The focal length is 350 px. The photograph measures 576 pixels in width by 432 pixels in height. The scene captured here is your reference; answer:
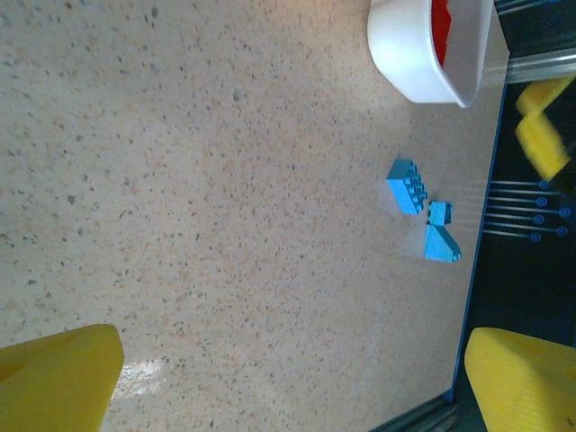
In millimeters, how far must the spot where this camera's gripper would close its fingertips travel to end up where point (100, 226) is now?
127

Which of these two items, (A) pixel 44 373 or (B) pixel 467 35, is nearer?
(A) pixel 44 373

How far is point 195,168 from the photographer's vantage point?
20.9 cm

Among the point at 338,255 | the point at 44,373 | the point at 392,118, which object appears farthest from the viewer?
the point at 392,118

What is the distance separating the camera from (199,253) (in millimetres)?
217

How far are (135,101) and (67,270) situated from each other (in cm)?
9.0

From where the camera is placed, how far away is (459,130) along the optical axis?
555 mm

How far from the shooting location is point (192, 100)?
20.3 cm

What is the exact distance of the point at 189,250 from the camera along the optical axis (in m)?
0.21

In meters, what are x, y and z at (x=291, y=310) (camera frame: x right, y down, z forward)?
(0.003, 0.078, 0.289)

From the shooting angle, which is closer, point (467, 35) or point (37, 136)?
point (37, 136)

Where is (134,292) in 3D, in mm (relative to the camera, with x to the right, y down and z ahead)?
(-83, 41, 189)

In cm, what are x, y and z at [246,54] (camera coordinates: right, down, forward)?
(-2.7, -10.5, 22.8)

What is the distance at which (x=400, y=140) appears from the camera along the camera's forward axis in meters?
0.40

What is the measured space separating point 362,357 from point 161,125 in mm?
325

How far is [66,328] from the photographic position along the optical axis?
6.53 inches

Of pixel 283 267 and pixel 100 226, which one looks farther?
pixel 283 267

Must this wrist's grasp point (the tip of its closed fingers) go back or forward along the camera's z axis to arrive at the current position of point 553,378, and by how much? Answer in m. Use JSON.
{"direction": "back", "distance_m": 0.029}

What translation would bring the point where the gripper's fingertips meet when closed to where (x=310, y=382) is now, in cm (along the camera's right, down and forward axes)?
(2.0, 12.0, 22.8)

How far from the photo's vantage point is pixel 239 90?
227mm

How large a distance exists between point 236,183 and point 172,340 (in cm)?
10.6

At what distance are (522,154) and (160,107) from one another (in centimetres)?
79.2

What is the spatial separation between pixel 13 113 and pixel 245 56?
5.33 inches

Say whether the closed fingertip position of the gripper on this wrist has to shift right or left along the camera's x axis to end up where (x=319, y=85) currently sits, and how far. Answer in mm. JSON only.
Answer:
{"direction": "right", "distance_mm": 24}

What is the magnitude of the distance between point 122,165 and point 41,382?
131mm

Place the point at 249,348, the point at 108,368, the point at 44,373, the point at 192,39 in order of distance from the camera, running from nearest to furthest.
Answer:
1. the point at 44,373
2. the point at 108,368
3. the point at 192,39
4. the point at 249,348

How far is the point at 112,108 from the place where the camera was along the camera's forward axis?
0.562 ft
